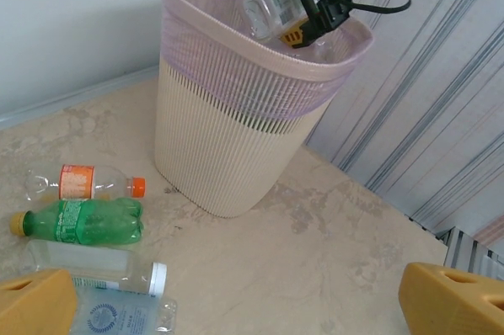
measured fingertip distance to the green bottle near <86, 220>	36.5cm
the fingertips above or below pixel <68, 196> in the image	Below
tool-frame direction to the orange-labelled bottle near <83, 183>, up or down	Down
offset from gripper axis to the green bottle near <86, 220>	Left: 18.3cm; down: 17.5cm
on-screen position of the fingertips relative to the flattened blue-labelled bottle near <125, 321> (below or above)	Above
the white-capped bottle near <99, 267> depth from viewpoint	36.8cm
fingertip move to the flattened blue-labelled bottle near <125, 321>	Left: 11.3cm; down: 23.0cm; forward: 16.2cm
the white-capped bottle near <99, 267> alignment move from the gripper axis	Left: 15.0cm; down: 19.8cm
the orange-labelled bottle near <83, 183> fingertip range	40.4cm
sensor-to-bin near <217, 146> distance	43.5cm
